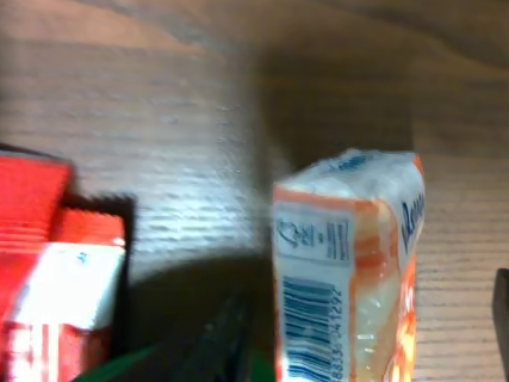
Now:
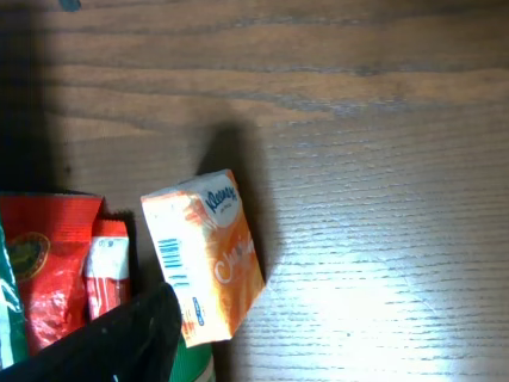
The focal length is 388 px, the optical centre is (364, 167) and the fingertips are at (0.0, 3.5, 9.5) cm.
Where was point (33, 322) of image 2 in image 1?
out of view
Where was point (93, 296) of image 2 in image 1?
[23, 361]
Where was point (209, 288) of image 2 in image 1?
out of view
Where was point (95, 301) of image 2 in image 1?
[27, 371]
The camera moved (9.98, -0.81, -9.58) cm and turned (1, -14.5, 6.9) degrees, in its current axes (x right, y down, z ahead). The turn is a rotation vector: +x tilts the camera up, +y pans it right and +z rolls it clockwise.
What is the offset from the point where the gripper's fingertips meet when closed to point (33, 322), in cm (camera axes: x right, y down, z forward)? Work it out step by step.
Same point in image 1: out of view, so can't triangulate
Depth ≈ 20.9 cm
Right of the camera ≈ -18.0 cm
Down from the camera ≈ 8.5 cm
From the fingertips = (right, down, depth) - fingertips = (-18.0, 8.5, 20.9) - (0.0, 3.5, 9.5) = (-18.0, 5.0, 11.4) cm
Between the fingers? no
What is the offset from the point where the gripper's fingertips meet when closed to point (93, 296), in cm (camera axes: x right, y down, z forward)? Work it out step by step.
Same point in image 1: (23, 361)
Lens distortion: small
Corrected for the turn = (23, 361) rotated by (-1, 14.5, -6.9) degrees = (187, 367)
Shift in x = 187 - 93 = 94 px
Pixels from centre = 187 - 364 = -177 px
Depth = (focal length × move right - pixels from centre × move ahead) / shift = (388 × 9.98 - (-177) × (-9.58)) / 94 = (3872.24 - 1695.66) / 94 = 2176.58 / 94 = 23.2 cm
Right of the camera ≈ -16.5 cm
Down from the camera ≈ 7.8 cm
From the fingertips = (right, down, depth) - fingertips = (-16.5, 7.8, 23.2) - (0.0, 3.5, 9.5) = (-16.5, 4.3, 13.7) cm
Between the fingers? no
